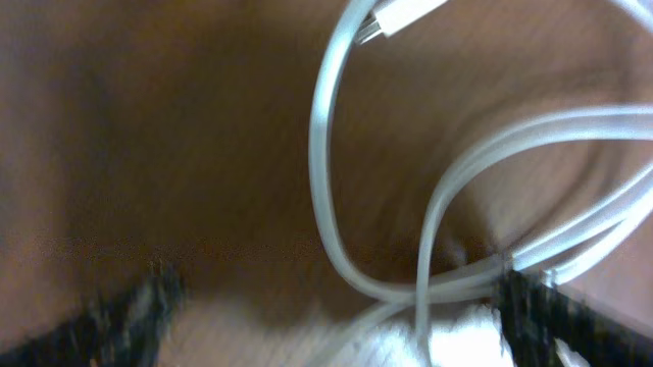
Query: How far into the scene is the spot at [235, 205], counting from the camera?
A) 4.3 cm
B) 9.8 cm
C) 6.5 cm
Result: B) 9.8 cm
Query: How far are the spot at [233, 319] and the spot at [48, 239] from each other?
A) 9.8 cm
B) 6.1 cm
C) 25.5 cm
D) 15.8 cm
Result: B) 6.1 cm
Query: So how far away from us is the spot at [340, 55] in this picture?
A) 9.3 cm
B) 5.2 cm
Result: A) 9.3 cm
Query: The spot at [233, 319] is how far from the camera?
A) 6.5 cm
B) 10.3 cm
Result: B) 10.3 cm
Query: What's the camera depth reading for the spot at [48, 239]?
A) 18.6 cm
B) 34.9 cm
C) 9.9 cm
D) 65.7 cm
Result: C) 9.9 cm
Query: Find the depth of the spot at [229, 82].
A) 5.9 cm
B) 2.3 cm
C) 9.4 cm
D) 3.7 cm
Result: C) 9.4 cm
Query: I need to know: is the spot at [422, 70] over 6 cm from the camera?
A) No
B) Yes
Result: B) Yes
